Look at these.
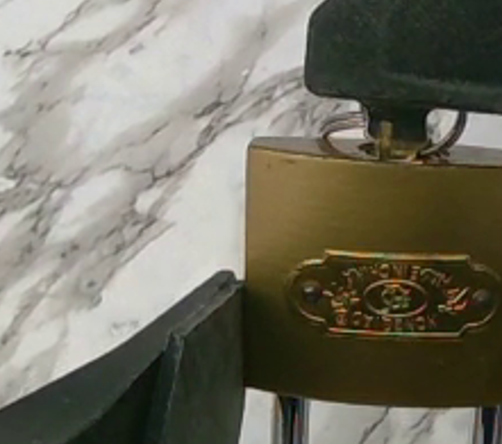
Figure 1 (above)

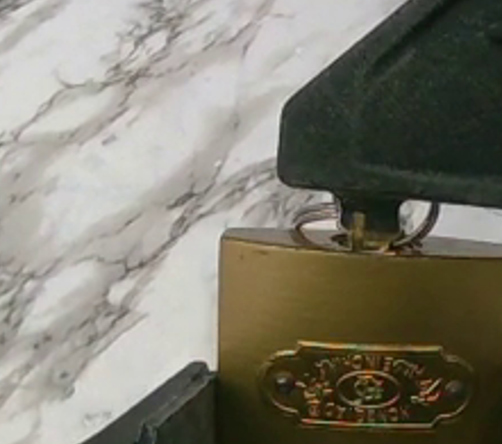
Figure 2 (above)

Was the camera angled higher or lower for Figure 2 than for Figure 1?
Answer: higher
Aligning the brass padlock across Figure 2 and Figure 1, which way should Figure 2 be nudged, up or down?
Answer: up
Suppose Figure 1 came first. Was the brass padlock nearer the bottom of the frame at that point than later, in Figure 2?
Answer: no
